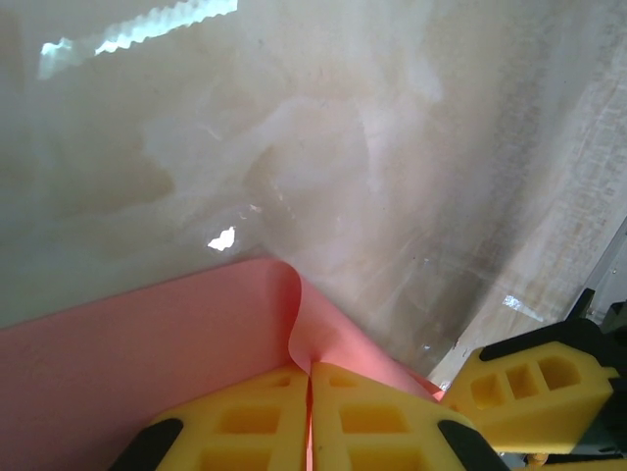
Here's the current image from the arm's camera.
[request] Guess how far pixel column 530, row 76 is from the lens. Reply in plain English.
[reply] The z-distance from the camera to pixel column 530, row 76 is 126 millimetres.
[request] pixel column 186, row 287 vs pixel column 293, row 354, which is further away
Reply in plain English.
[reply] From the camera's viewpoint, the farther of pixel column 186, row 287 and pixel column 293, row 354 is pixel column 293, row 354.
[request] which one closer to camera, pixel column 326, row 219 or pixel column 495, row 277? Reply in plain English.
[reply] Between pixel column 326, row 219 and pixel column 495, row 277, the one closer to the camera is pixel column 326, row 219.
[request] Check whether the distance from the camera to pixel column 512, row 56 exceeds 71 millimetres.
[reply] Yes.
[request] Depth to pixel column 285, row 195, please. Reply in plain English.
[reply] The distance between the lens and pixel column 285, row 195 is 69 millimetres.
